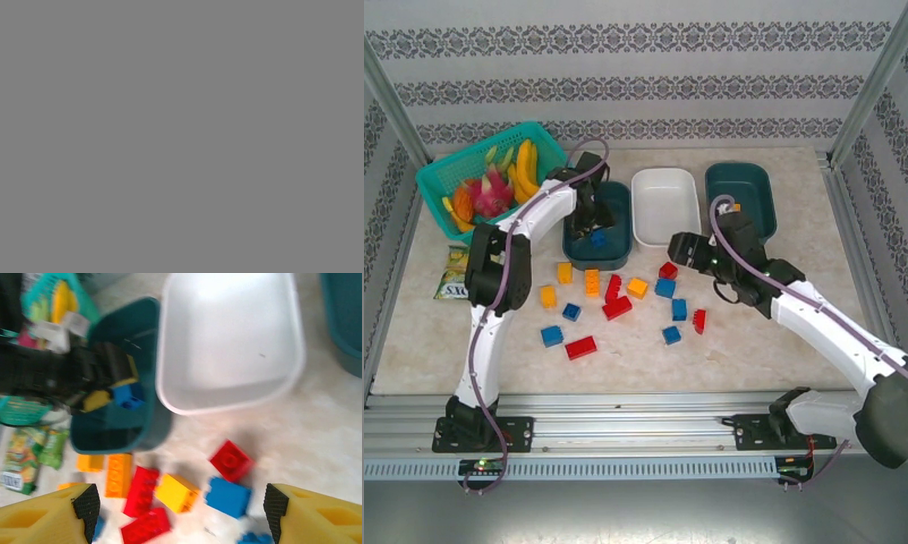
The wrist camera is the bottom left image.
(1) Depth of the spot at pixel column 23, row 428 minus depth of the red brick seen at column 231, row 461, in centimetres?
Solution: approx. 26.8 cm
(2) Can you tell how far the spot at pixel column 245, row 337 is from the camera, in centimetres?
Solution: approx. 30.8 cm
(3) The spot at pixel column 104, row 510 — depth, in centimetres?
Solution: approx. 34.8 cm
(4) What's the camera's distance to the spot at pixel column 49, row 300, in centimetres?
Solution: approx. 50.5 cm
